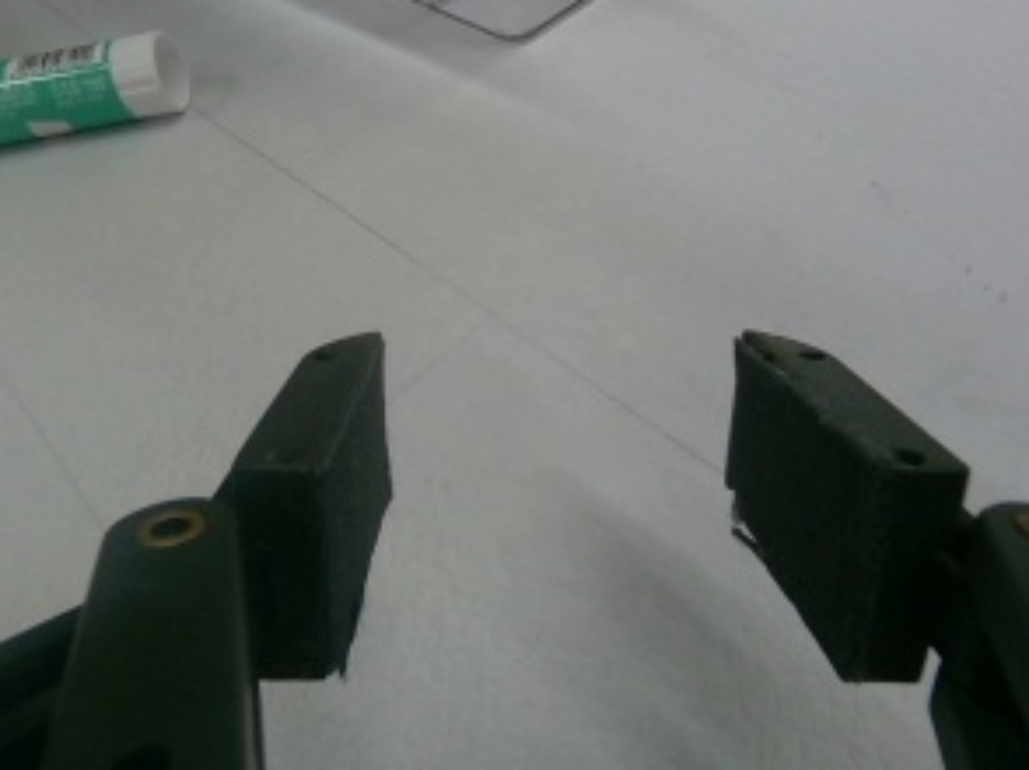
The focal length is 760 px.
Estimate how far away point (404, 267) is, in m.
0.19
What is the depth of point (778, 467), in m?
0.08
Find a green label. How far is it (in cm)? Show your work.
Pixel: (43, 96)
Endpoints: (29, 58), (43, 133)
Span in the image = √((43 − 29)² + (133 − 58)²) = 76 px
Real span ≈ 2.3 cm
Depth = focal length × real span / span in the image = 760 × 2.3 / 76 = 23.0 cm
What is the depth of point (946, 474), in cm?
6.5
